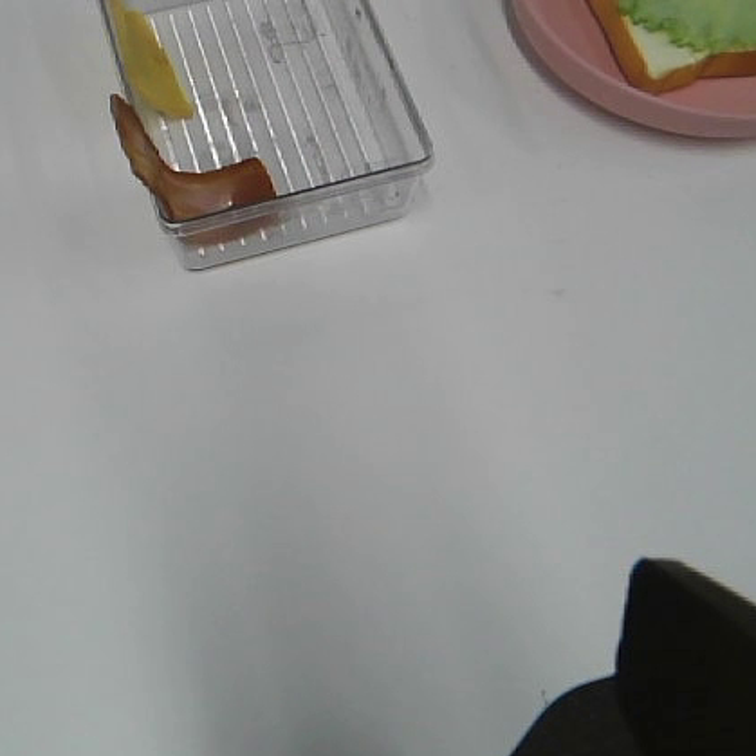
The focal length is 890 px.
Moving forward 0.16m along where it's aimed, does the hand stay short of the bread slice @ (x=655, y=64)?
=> yes
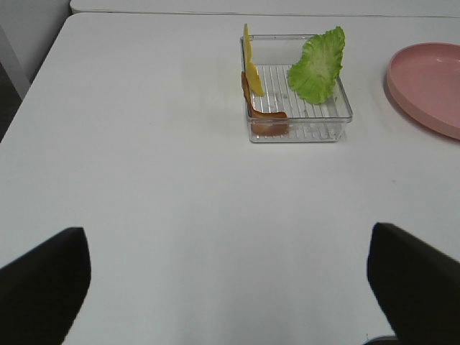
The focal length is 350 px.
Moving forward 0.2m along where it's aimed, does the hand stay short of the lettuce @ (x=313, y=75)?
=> yes
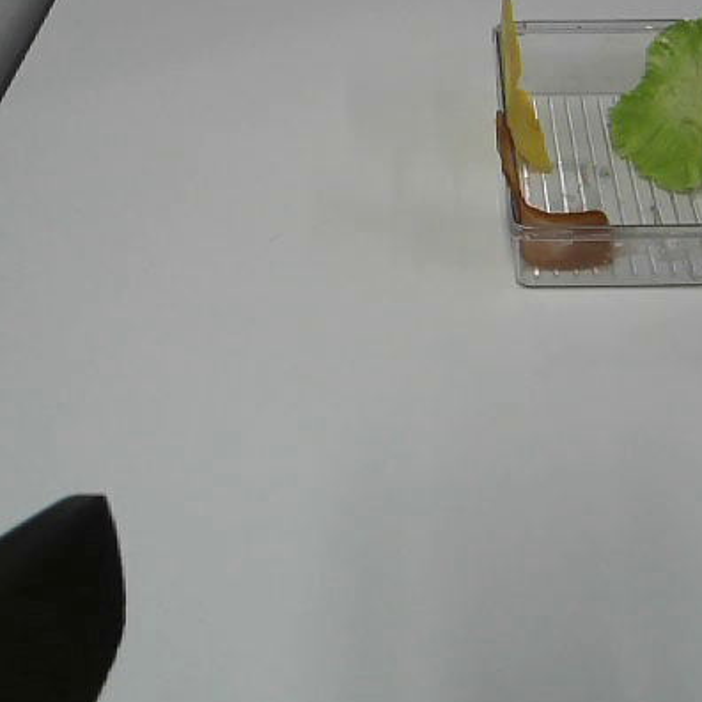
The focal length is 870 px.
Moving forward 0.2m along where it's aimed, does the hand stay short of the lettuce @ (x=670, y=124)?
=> yes
